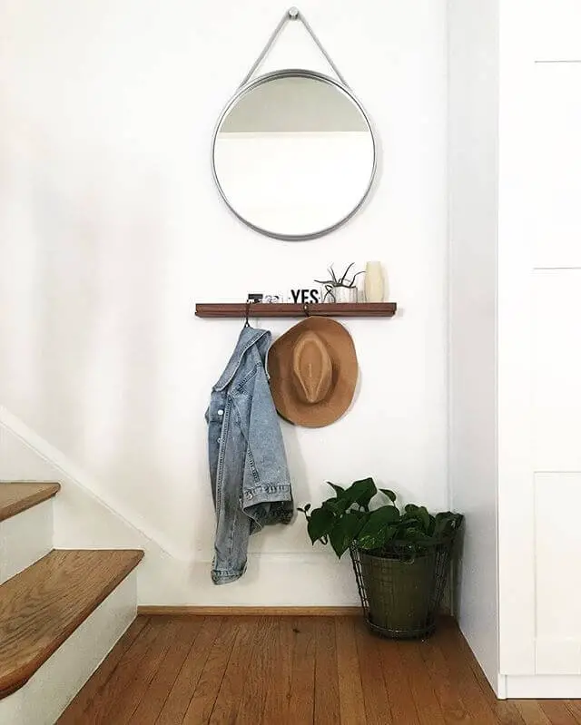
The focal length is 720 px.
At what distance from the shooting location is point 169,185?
7.61 feet

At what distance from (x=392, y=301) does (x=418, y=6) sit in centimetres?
96

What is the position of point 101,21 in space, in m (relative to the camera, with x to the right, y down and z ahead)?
(-0.62, -1.11, 2.34)

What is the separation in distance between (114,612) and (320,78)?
175 cm

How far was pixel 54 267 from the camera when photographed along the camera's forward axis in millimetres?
2328

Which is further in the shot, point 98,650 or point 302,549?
point 302,549

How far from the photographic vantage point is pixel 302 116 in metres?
2.28

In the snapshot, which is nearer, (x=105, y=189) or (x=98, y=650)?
(x=98, y=650)

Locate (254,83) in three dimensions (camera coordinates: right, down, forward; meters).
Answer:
(-0.11, -0.88, 2.26)

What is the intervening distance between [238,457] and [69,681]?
0.77 meters

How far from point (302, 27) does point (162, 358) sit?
3.81ft

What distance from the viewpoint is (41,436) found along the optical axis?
231cm

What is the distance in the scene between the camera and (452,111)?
225 centimetres

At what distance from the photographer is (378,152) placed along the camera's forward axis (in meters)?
2.30

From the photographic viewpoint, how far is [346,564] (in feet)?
7.42

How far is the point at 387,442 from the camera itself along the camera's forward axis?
2.29 meters

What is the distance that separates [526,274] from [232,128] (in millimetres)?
1082

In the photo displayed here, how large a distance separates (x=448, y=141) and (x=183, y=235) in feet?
2.97

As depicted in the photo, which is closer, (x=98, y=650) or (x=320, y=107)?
(x=98, y=650)

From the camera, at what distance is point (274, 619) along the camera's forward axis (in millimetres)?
2217

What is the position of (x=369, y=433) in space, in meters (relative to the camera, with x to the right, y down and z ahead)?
(0.25, 0.23, 2.29)
